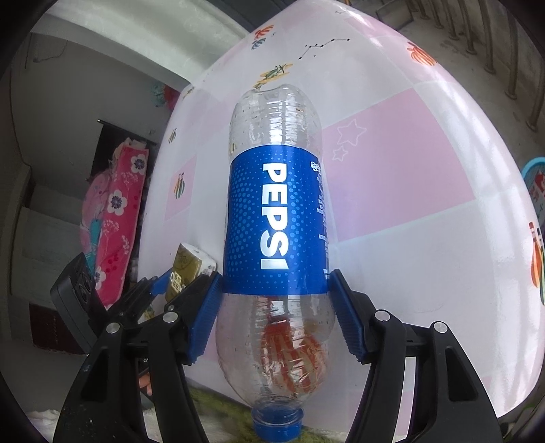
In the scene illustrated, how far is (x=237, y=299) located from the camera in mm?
108

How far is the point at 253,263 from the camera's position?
10.7cm

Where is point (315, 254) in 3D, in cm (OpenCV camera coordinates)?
(2.1, 1.6, 11.4)

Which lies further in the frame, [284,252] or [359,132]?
[359,132]

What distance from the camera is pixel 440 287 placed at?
0.101m

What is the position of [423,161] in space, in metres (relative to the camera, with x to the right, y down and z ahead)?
(0.108, -0.047, 0.123)

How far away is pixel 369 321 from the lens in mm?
74

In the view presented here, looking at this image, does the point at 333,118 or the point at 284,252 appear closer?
the point at 284,252

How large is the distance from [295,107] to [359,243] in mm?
111

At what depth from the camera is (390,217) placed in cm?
13.3

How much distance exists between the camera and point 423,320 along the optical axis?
0.102 meters

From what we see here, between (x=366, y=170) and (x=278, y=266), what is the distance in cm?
10.4

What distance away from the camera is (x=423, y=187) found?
121mm

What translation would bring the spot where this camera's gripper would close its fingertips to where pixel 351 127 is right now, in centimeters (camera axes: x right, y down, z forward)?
(6.6, -12.4, 3.6)

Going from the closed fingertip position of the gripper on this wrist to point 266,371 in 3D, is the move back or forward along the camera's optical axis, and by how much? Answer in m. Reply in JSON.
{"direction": "back", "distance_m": 0.031}

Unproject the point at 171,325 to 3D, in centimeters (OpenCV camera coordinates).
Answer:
(-4.1, 3.9, 6.7)

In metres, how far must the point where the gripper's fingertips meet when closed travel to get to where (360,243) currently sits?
0.065

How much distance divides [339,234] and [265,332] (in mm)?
90

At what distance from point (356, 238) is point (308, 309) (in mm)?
66

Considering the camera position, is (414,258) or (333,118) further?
(333,118)

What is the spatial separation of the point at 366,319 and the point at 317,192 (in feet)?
0.261

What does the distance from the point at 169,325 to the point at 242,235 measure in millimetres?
61

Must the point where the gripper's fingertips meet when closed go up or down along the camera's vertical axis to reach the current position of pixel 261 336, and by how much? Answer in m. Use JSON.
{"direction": "down", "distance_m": 0.025}

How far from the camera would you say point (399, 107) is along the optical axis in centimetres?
13.9

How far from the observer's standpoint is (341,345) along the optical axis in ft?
0.431
